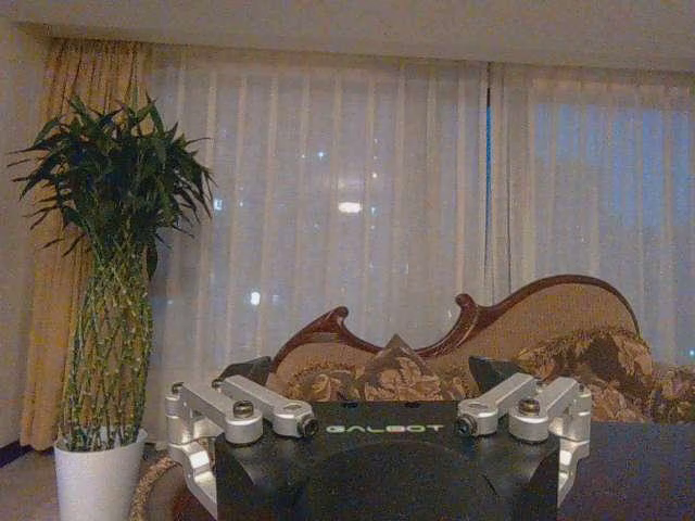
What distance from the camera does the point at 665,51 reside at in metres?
2.30

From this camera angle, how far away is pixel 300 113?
2583 millimetres

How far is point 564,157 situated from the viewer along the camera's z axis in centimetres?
265.9

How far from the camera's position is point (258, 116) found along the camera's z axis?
2576mm

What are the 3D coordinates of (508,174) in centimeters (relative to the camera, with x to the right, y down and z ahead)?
(98.2, -56.4, 263.8)

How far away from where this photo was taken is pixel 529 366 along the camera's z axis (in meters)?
1.69

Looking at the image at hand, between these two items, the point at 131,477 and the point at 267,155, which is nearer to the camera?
the point at 131,477

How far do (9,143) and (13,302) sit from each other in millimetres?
827

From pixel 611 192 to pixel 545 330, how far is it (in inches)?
52.79

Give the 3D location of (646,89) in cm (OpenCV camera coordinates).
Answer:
(189.1, -112.2, 270.7)

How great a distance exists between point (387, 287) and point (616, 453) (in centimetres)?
201.1

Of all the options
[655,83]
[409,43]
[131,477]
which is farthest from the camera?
[655,83]

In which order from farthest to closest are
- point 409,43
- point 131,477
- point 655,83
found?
point 655,83 → point 409,43 → point 131,477

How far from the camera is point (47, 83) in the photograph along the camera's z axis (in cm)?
239.5

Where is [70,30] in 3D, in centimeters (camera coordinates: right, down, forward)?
(-151.6, -127.3, 230.4)

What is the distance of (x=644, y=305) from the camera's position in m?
2.60

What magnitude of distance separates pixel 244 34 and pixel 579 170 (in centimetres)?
213.2

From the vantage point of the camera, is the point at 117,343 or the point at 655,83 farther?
the point at 655,83

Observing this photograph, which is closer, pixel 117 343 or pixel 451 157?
pixel 117 343

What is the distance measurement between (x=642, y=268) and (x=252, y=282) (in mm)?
2384

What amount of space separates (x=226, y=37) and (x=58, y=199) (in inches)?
50.70

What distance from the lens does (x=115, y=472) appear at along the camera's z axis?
1675 mm

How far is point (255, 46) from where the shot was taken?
7.975 feet
